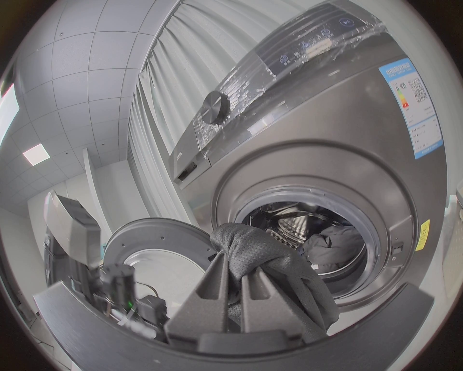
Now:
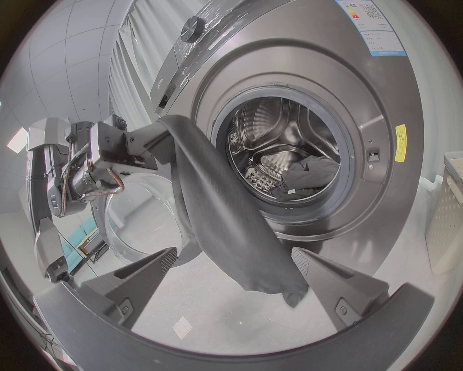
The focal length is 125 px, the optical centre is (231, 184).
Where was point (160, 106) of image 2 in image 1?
[180, 178]
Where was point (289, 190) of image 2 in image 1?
[312, 265]
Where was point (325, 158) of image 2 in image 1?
[347, 230]
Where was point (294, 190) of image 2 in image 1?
[317, 266]
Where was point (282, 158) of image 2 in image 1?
[300, 221]
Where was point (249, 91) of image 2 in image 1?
[281, 194]
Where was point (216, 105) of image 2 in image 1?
[241, 196]
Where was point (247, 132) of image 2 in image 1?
hidden
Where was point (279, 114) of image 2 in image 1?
hidden
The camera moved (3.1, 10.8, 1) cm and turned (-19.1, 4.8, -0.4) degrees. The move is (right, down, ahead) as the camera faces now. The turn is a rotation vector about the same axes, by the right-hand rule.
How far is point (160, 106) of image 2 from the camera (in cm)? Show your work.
Same point in image 1: (180, 178)
Lens distortion: too large to triangulate
Estimated depth ≈ 32.1 cm
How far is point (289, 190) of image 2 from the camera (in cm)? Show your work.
Same point in image 1: (312, 265)
Lens distortion: too large to triangulate
Estimated depth ≈ 35.3 cm
